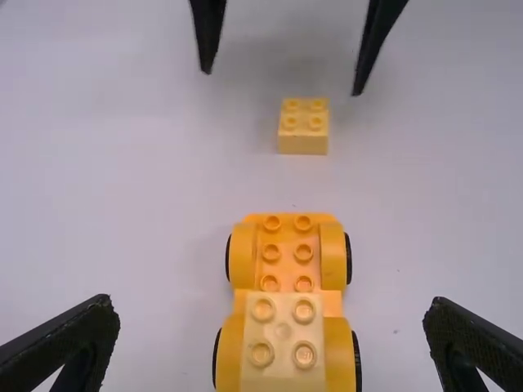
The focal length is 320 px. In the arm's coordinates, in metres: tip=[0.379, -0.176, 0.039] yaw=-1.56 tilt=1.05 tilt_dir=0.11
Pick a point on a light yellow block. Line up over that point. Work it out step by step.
Light yellow block: pixel (283, 333)
Where the gripper would land: (285, 336)
Offset right in the picture: about -0.001 m
Offset up in the picture: about 0.001 m
Picture right, in the arm's axes = (cos(yaw), sin(yaw)) = (cos(-1.56), sin(-1.56)) = (0.011, -1.000)
Picture up, in the arm's axes = (-sin(yaw), cos(yaw)) = (1.000, 0.011)
Move = offset right * picture right + offset up * picture up = -0.001 * (0.011, -1.000) + 0.001 * (1.000, 0.011) = (0.001, 0.001) m
Target = tip + move = (0.379, -0.176) + (0.001, 0.001) = (0.380, -0.175) m
Length of the move = sqrt(0.001^2 + 0.001^2) = 0.001 m
Lined up to begin with (within 0.02 m)? 0.001 < 0.02, so yes
